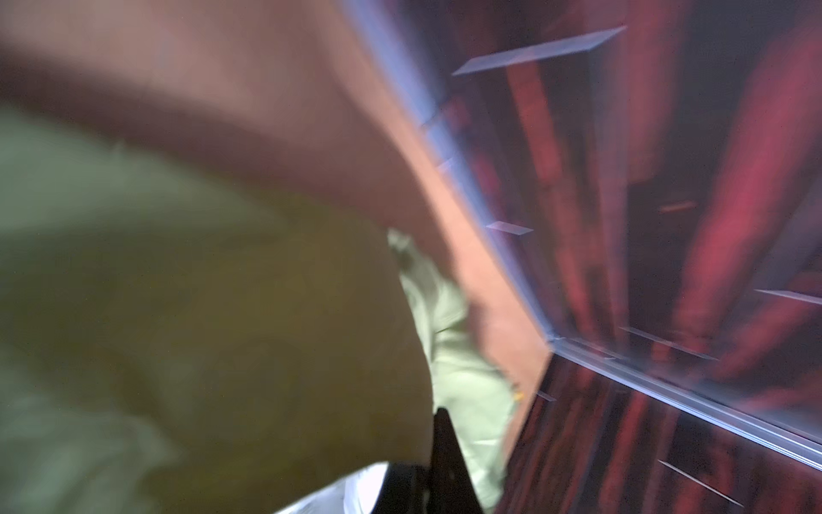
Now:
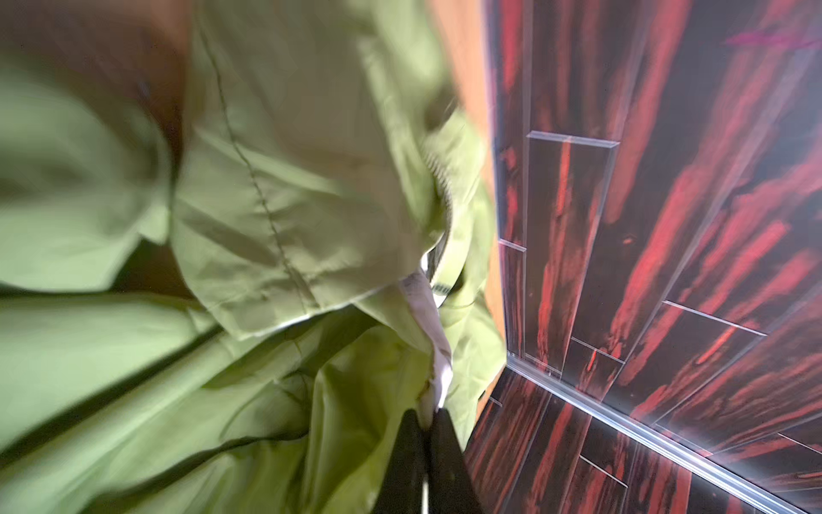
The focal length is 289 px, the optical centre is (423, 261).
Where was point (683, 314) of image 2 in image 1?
[806, 308]
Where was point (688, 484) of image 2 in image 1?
out of view
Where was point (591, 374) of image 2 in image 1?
[666, 364]
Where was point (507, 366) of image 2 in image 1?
[553, 352]
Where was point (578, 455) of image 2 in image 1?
[660, 461]
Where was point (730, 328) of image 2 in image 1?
out of view
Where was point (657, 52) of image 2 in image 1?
out of view
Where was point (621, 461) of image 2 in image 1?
[728, 467]
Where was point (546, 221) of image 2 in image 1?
[534, 195]
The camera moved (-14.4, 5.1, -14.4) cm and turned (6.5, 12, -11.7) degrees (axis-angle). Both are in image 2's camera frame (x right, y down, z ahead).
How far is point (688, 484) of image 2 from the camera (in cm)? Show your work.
Same point in image 1: out of view, so can't triangulate
Depth ≈ 68.3 cm
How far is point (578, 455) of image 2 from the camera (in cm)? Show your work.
Same point in image 1: (660, 461)
Lens distortion: small, but non-square pixels can throw off triangulation
Depth ≈ 76.6 cm
